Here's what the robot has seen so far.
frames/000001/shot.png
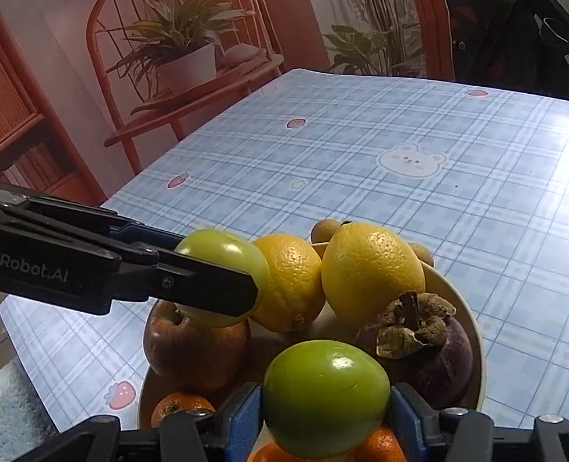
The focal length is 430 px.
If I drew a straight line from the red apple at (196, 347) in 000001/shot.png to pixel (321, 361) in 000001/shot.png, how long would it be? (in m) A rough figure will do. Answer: 0.12 meters
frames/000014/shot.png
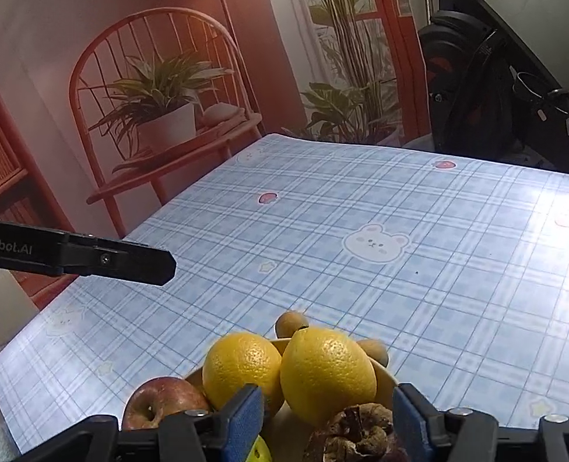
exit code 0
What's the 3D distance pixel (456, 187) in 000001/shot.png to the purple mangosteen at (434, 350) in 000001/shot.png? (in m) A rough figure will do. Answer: 0.21 meters
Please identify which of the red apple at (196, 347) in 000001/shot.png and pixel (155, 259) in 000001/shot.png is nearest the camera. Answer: pixel (155, 259) in 000001/shot.png
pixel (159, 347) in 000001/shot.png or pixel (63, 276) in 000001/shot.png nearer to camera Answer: pixel (63, 276) in 000001/shot.png
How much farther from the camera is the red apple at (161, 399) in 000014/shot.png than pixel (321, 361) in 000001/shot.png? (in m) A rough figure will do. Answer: 0.12 meters
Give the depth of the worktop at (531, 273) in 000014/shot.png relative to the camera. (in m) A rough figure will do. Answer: 0.32 meters
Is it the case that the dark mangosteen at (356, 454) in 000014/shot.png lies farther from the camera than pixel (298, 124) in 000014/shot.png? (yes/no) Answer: no
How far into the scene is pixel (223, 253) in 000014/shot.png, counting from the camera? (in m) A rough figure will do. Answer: 0.49 meters
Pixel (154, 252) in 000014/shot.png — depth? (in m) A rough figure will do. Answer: 0.22 meters
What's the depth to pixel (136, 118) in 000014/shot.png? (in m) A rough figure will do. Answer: 0.97 meters
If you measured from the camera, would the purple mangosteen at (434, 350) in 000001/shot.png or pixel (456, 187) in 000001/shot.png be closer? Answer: the purple mangosteen at (434, 350) in 000001/shot.png
